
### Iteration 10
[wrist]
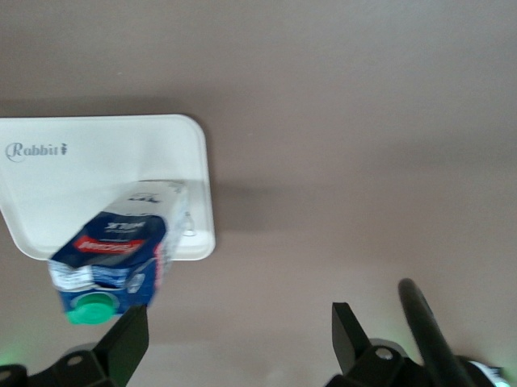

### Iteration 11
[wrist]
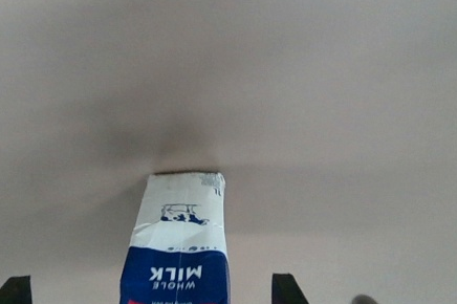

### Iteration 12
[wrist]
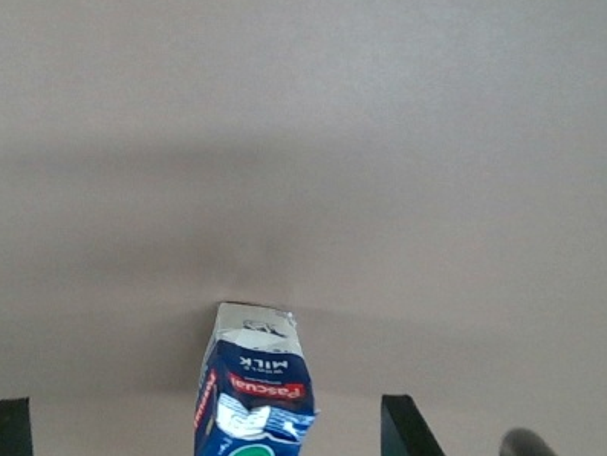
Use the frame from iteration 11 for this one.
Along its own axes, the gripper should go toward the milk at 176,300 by one centimetre right and five centimetres down.
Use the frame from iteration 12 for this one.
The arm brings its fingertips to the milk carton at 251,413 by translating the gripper two centimetres right, ten centimetres down and nineteen centimetres forward.
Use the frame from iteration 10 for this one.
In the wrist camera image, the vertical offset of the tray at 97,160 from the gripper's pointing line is eight centimetres up.
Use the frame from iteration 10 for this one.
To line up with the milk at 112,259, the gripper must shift left.
